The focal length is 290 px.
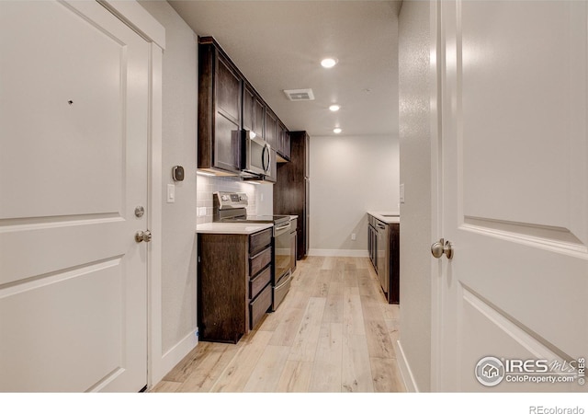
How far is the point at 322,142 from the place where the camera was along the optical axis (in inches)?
231

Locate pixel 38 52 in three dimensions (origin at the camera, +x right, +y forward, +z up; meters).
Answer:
(-0.94, 1.08, 0.57)

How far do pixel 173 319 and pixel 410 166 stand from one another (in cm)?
176

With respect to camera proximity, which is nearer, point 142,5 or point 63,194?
point 63,194

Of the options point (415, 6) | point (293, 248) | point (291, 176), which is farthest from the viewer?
point (291, 176)

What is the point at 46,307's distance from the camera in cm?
112

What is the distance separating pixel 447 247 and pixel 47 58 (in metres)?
1.63

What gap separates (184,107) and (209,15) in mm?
634

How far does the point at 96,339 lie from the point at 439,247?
1510 mm

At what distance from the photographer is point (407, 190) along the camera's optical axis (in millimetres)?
1725

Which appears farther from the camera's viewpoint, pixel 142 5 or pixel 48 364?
pixel 142 5

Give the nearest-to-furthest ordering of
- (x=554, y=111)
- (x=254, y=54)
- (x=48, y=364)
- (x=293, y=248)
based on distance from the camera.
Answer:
(x=554, y=111)
(x=48, y=364)
(x=254, y=54)
(x=293, y=248)

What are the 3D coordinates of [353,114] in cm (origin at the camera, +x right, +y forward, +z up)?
(86, 426, 135)

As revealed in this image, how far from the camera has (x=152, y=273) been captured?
1.68 m

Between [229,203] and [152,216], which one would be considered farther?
[229,203]

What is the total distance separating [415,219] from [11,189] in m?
1.69

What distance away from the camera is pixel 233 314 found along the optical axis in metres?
2.23

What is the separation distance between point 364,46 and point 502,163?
6.83ft

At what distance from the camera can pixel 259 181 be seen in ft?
13.4

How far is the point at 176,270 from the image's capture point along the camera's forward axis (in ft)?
6.46

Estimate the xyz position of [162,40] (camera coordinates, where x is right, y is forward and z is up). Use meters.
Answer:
(-0.79, 1.75, 1.00)

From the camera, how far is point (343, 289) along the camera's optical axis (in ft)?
11.9

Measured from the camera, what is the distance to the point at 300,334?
2.38 meters
